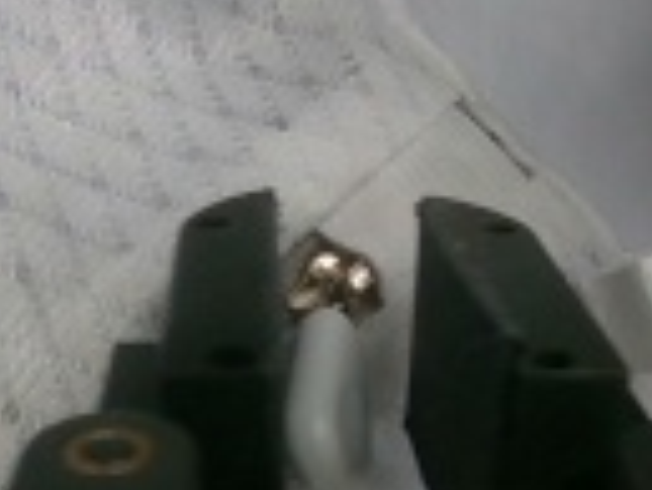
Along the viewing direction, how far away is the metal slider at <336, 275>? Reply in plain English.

Somewhere near 12.5 centimeters.

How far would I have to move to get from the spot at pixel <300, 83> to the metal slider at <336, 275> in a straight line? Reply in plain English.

Close to 2.6 centimeters.

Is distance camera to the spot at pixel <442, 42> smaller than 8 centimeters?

no

